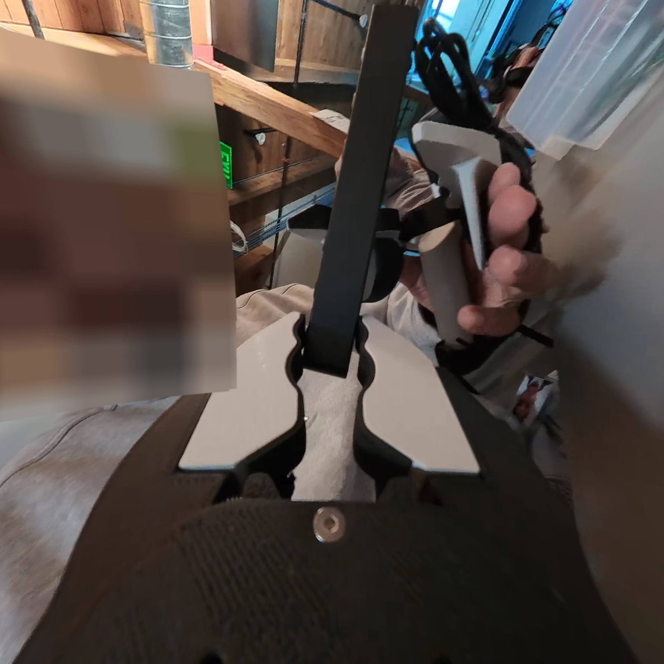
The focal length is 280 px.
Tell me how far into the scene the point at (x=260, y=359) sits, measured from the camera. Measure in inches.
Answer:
In this image, the depth of the point at (x=260, y=359) is roughly 3.8 inches.
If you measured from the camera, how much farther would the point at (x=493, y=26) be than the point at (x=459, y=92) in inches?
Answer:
The point at (x=493, y=26) is farther from the camera than the point at (x=459, y=92) by 160.9 inches.
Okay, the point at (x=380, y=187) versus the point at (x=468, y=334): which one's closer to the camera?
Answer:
For the point at (x=380, y=187) versus the point at (x=468, y=334), closer to the camera is the point at (x=380, y=187).
